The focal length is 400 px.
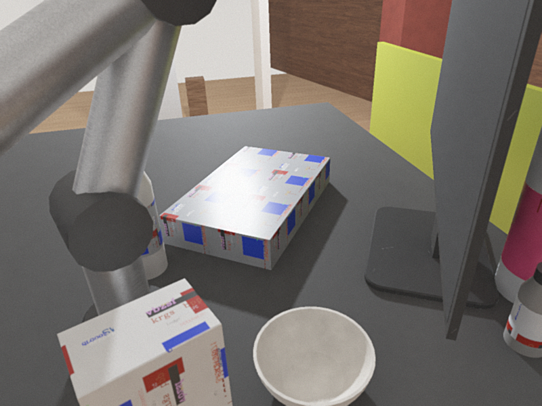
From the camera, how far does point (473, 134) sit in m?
0.338

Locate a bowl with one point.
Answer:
[314,357]

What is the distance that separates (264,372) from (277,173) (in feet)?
1.336

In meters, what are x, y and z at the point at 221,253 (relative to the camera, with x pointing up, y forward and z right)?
(-0.077, 0.618, -0.076)

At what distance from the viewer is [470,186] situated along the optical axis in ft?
1.063

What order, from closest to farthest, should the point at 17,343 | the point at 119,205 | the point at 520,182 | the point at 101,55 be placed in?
the point at 101,55 < the point at 119,205 < the point at 17,343 < the point at 520,182

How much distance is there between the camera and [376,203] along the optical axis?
75.1 centimetres

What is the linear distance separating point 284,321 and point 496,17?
13.80 inches

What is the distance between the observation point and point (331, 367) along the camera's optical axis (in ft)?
1.446

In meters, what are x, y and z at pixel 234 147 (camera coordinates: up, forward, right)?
(0.138, 1.013, -0.093)

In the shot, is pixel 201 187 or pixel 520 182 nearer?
pixel 201 187

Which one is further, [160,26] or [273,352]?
[273,352]

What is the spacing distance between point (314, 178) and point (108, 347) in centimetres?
51.3

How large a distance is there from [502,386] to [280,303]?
260 millimetres

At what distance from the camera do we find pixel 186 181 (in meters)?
0.857

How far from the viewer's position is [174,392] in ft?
0.943

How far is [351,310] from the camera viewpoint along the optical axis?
51.9 cm

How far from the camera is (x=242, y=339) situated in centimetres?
48.4

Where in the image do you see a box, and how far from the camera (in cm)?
[248,206], 64.8 cm

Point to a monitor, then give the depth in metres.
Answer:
(461, 162), 0.380 metres
